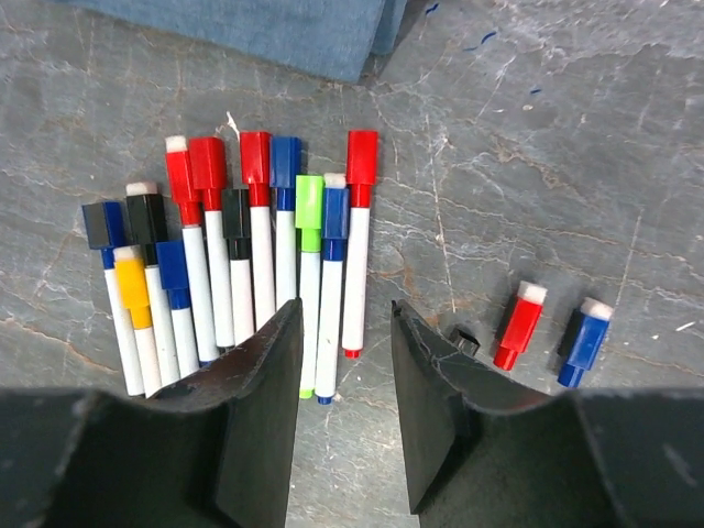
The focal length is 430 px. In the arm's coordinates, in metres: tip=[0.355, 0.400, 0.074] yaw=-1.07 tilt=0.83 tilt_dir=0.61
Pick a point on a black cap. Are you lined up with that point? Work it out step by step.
Black cap: pixel (235, 198)
Spot straight below the gripper: (360, 294)
Offset right in the picture ≈ -0.057 m
Offset up in the picture ≈ 0.045 m
Picture right, in the arm's axes = (cos(yaw), sin(yaw)) = (cos(-1.07), sin(-1.07)) = (0.480, -0.877)
Picture up, in the arm's axes = (-sin(yaw), cos(yaw)) = (0.877, 0.480)
Move = offset right × picture right + offset up × picture up = -0.057 × (0.480, -0.877) + 0.045 × (0.877, 0.480) = (0.012, 0.072) m
Goal = tip + move = (0.355, 0.400) + (0.012, 0.072) = (0.367, 0.472) m
Distance to move = √(0.012² + 0.072²) = 0.073 m
Lined up (within 0.02 m)? 0.073 ≥ 0.02, so no
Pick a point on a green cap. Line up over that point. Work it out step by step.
Green cap: pixel (309, 186)
Spot straight below the gripper: (360, 294)
Offset right in the picture ≈ -0.022 m
Offset up in the picture ≈ 0.050 m
Picture right, in the arm's axes = (cos(yaw), sin(yaw)) = (cos(-1.07), sin(-1.07)) = (0.480, -0.877)
Picture up, in the arm's axes = (-sin(yaw), cos(yaw)) = (0.877, 0.480)
Move = offset right × picture right + offset up × picture up = -0.022 × (0.480, -0.877) + 0.050 × (0.877, 0.480) = (0.033, 0.043) m
Goal = tip + move = (0.355, 0.400) + (0.033, 0.043) = (0.388, 0.443) m
Distance to move = √(0.033² + 0.043²) = 0.054 m
Lined up already (within 0.02 m)? 0.054 ≥ 0.02, so no
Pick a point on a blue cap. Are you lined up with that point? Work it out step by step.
Blue cap: pixel (169, 252)
Spot straight below the gripper: (360, 294)
Offset right in the picture ≈ -0.092 m
Offset up in the picture ≈ 0.020 m
Picture right, in the arm's axes = (cos(yaw), sin(yaw)) = (cos(-1.07), sin(-1.07)) = (0.480, -0.877)
Picture up, in the arm's axes = (-sin(yaw), cos(yaw)) = (0.877, 0.480)
Move = offset right × picture right + offset up × picture up = -0.092 × (0.480, -0.877) + 0.020 × (0.877, 0.480) = (-0.027, 0.090) m
Goal = tip + move = (0.355, 0.400) + (-0.027, 0.090) = (0.328, 0.490) m
Distance to move = √((-0.027)² + 0.090²) = 0.094 m
Lined up (within 0.02 m)? 0.094 ≥ 0.02, so no
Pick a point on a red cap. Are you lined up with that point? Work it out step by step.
Red cap: pixel (209, 165)
Spot straight below the gripper: (360, 294)
Offset right in the picture ≈ -0.069 m
Offset up in the picture ≈ 0.059 m
Picture right, in the arm's axes = (cos(yaw), sin(yaw)) = (cos(-1.07), sin(-1.07)) = (0.480, -0.877)
Picture up, in the arm's axes = (-sin(yaw), cos(yaw)) = (0.877, 0.480)
Move = offset right × picture right + offset up × picture up = -0.069 × (0.480, -0.877) + 0.059 × (0.877, 0.480) = (0.019, 0.089) m
Goal = tip + move = (0.355, 0.400) + (0.019, 0.089) = (0.374, 0.489) m
Distance to move = √(0.019² + 0.089²) = 0.091 m
Lined up (within 0.02 m)? 0.091 ≥ 0.02, so no
